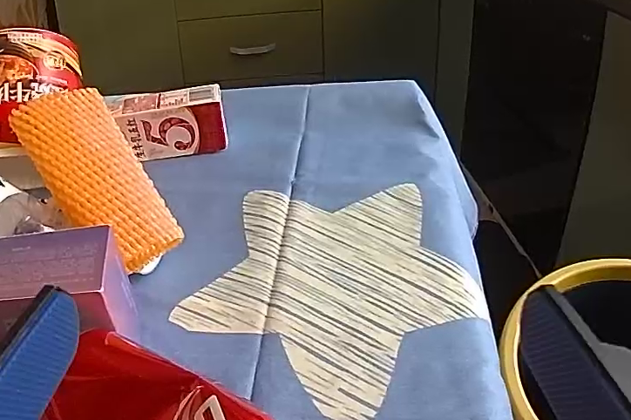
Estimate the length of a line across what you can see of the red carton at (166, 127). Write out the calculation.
Physical size ≈ 6.1 cm
Edges: (162, 92), (170, 157)
Size in the image = √((170 − 162)² + (157 − 92)²) = 65 px
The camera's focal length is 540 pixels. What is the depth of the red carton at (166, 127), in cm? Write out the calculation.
Depth = focal length × physical size ÷ size in the image = 540 × 6.1 ÷ 65 = 50.7 cm
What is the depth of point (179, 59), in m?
1.706
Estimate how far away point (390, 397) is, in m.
0.258
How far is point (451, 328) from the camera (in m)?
0.297
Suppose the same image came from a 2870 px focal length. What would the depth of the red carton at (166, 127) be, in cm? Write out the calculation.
Depth = focal length × physical size ÷ size in the image = 2870 × 6.1 ÷ 65 = 269.3 cm
